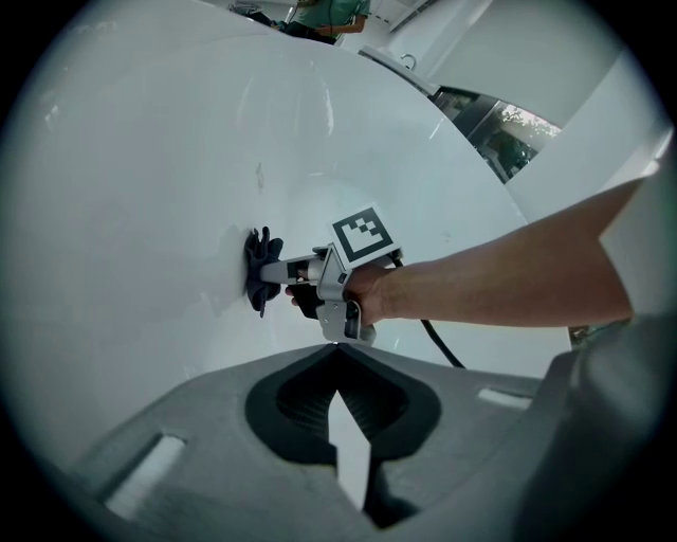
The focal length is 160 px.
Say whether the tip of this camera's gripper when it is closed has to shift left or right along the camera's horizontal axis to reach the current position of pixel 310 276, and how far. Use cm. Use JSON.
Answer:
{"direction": "left", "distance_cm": 4.1}

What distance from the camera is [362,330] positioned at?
182 millimetres

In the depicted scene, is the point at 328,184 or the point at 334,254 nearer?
the point at 334,254

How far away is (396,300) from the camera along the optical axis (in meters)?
0.162

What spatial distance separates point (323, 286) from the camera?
0.554ft

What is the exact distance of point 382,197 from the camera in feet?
2.135

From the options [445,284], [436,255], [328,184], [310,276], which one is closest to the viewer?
[445,284]

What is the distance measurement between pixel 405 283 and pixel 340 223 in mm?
95

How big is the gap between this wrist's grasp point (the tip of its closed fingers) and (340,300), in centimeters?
6.5

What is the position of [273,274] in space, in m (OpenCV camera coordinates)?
(-0.088, 0.006, 0.209)

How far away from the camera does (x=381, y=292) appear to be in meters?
0.171

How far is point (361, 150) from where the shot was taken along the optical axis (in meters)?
0.599

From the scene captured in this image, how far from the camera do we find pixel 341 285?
162 millimetres

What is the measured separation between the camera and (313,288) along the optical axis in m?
0.218

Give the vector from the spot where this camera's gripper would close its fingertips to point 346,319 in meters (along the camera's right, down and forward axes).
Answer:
(0.002, 0.001, 0.064)

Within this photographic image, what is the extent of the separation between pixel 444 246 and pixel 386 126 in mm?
570

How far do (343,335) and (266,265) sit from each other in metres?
0.143

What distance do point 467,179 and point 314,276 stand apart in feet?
1.820

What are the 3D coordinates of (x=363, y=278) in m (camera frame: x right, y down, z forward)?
(0.029, 0.010, 0.179)

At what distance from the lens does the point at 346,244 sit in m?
0.166

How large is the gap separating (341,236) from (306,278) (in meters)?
0.069

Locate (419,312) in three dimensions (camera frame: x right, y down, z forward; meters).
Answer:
(0.086, 0.045, 0.155)

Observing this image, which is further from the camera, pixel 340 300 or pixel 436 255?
pixel 436 255

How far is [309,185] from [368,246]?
22.00 inches

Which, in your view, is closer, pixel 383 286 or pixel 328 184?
pixel 383 286

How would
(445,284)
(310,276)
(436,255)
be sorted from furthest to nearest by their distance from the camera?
(436,255)
(310,276)
(445,284)
